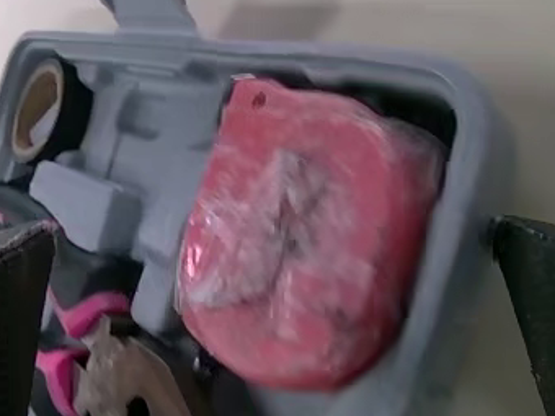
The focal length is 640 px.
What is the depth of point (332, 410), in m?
0.109
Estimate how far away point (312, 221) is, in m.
0.110
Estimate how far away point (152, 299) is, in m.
0.159
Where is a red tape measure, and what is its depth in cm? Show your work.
Position in the image: (307, 227)
Opposite edges: (259, 386), (347, 99)
Size in the image = sqrt((347 - 259)^2 + (386 - 99)^2) = 300 px
Real size ≈ 5.3 cm
Depth = focal length * real size / size in the image = 640 * 5.3 / 300 = 11.3 cm
